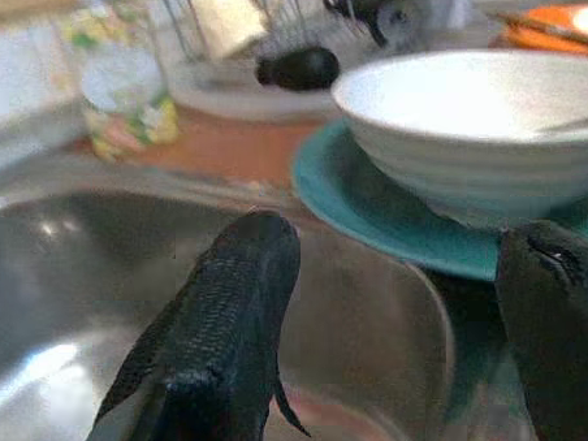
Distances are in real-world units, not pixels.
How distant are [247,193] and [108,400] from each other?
0.956 feet

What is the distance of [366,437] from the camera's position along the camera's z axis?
30.6 centimetres

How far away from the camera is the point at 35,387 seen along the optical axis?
432 mm

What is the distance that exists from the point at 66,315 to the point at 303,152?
26.7cm

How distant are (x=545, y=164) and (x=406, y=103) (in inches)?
5.05

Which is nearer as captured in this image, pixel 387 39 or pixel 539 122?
pixel 539 122

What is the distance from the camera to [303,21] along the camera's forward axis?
59.7 cm

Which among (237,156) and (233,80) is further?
(233,80)

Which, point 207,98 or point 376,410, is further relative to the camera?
point 207,98

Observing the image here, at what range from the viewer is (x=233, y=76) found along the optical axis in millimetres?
527

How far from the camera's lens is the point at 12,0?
479 mm

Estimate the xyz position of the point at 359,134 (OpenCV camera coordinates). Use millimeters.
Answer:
(29, -38, 230)

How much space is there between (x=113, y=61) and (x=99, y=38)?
20 mm

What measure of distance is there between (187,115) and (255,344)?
19.15 inches

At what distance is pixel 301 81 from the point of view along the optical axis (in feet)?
1.484

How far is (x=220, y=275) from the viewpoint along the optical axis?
7.6 cm

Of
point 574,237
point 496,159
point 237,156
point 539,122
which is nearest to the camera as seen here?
point 574,237

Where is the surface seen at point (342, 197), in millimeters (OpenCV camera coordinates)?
(24, -11, 260)

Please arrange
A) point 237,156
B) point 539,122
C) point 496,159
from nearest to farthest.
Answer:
point 496,159 < point 539,122 < point 237,156

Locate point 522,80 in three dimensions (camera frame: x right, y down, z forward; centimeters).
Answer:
(13.7, -8.4, 30.1)

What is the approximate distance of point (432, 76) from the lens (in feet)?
1.034

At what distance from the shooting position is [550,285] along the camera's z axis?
75mm

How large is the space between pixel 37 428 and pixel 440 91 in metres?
0.368
